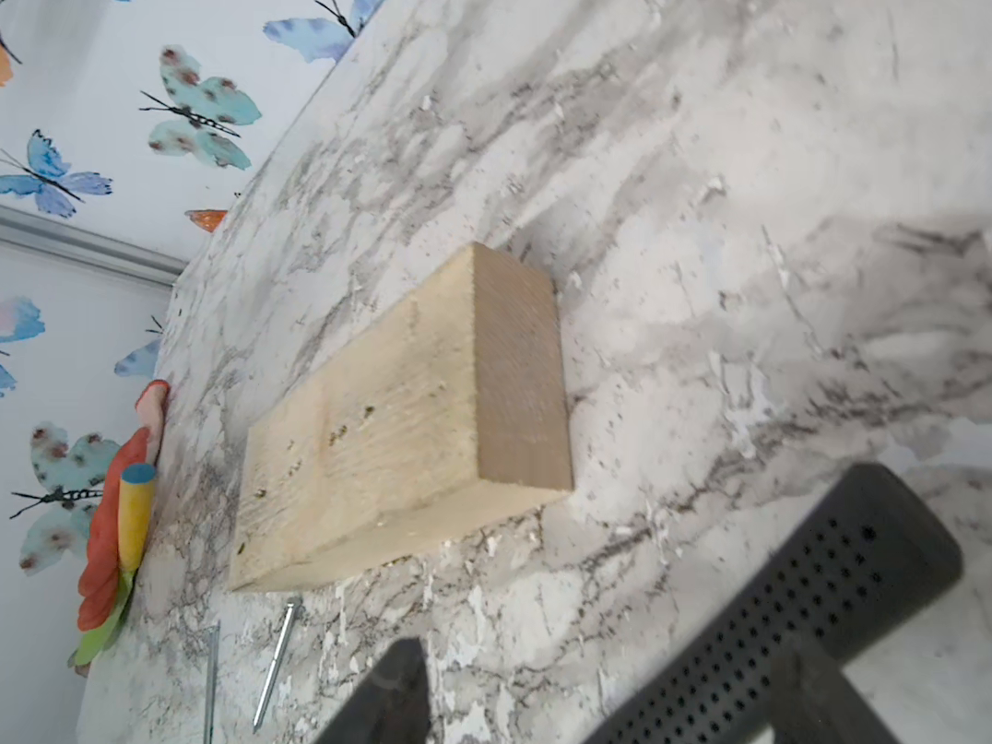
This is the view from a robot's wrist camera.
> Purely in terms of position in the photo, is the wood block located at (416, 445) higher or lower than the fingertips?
higher
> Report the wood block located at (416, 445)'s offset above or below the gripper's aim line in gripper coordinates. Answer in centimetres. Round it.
down by 4 centimeters
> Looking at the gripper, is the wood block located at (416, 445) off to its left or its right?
left
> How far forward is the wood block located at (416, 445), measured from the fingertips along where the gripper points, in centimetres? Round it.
about 11 centimeters
